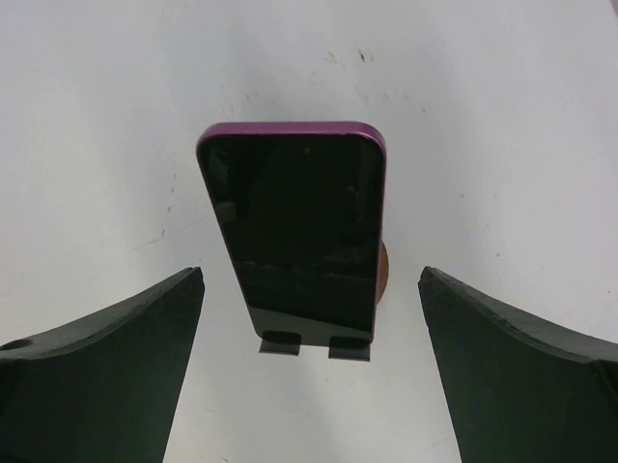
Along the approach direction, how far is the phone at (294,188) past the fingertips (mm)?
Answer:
23 mm.
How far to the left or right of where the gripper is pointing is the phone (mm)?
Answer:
6 mm left.
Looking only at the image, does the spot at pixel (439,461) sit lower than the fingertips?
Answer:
Yes.
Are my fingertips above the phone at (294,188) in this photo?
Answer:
No.
